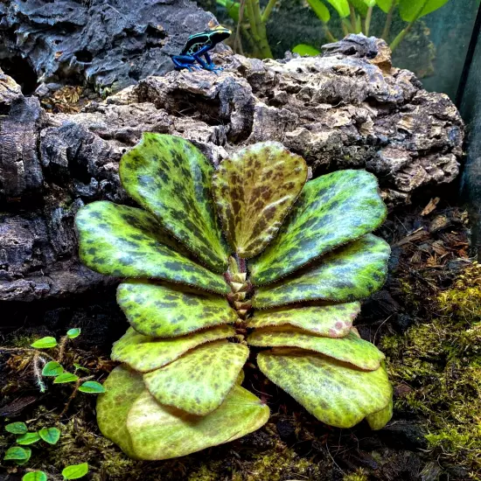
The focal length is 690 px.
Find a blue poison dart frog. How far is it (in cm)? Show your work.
Location: (200, 50)
Endpoints: (176, 69), (226, 28)
Size in pixels = √((226 - 176)² + (69 - 28)²) = 65 px
True size ≈ 4.5 cm
Depth = focal length · true size / size in pixels = 690 · 4.5 / 65 = 47.8 cm
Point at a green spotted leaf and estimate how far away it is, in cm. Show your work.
Location: (136, 247)
Endpoints: (75, 219), (227, 290)
Size in pixels = √((227 - 75)² + (290 - 219)²) = 168 px
True size ≈ 7.5 cm
Depth = focal length · true size / size in pixels = 690 · 7.5 / 168 = 30.8 cm
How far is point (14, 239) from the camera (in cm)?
33.5
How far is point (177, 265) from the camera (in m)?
0.308
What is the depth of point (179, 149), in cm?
33.5
